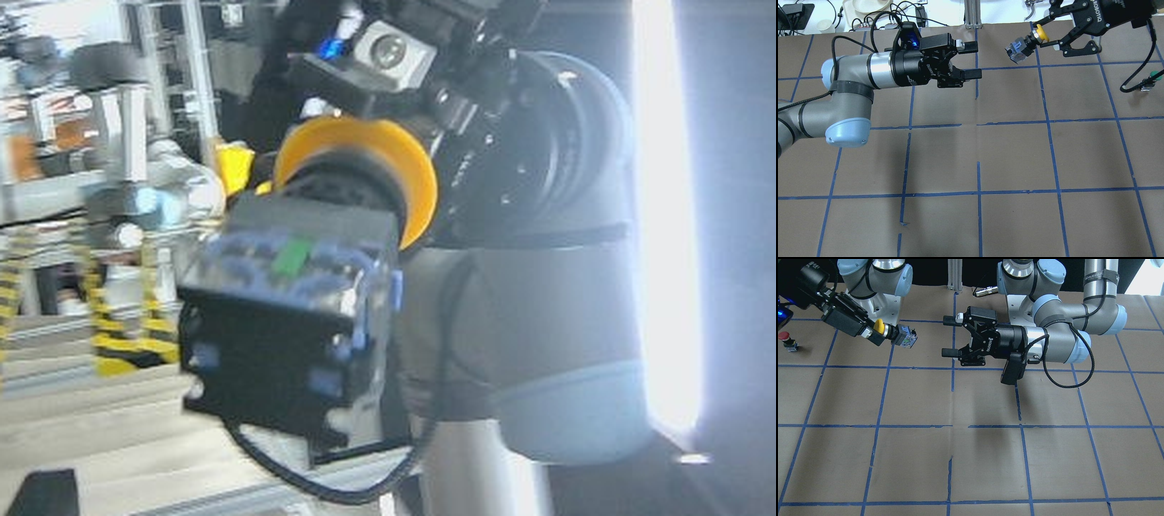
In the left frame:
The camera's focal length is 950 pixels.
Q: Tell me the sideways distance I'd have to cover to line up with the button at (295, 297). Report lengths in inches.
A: left: 0.5in
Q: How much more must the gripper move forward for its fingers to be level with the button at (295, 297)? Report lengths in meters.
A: 0.075m
